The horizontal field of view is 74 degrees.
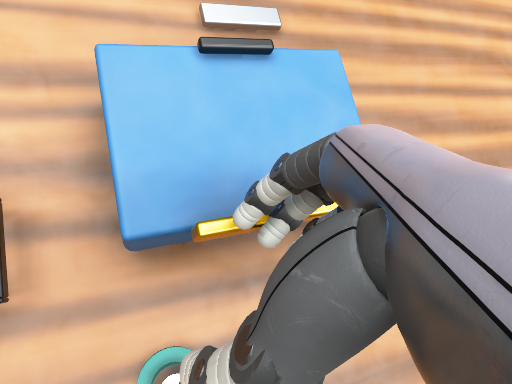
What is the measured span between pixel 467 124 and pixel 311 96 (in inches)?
11.44

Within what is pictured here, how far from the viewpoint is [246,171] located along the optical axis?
24.0 centimetres

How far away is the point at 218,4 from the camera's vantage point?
0.356 meters

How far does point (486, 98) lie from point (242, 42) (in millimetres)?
401

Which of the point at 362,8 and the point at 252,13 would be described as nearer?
the point at 252,13

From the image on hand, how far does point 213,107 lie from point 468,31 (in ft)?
1.549

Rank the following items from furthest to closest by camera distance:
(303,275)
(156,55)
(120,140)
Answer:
1. (156,55)
2. (120,140)
3. (303,275)

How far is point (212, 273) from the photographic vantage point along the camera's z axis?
0.287m

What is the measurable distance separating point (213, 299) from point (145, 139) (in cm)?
14.2

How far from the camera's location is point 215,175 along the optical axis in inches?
9.11

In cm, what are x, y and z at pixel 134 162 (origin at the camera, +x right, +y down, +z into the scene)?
(-7.7, -1.9, 21.6)

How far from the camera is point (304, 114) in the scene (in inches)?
10.61

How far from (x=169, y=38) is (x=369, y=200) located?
31.7 cm

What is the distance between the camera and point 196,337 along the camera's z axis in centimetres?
26.9

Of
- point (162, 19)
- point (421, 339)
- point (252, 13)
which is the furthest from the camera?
point (252, 13)

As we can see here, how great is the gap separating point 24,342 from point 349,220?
0.256 metres

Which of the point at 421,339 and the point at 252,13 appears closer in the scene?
the point at 421,339

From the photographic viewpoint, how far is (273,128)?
25.7 cm

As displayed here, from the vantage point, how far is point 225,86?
0.828 feet

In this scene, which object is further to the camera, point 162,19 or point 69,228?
point 162,19

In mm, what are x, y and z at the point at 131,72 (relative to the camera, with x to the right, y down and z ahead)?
(-84, -81, 231)

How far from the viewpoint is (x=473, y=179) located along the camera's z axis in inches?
2.43

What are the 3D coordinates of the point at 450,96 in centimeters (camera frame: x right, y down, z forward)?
(25.9, -12.7, 45.3)
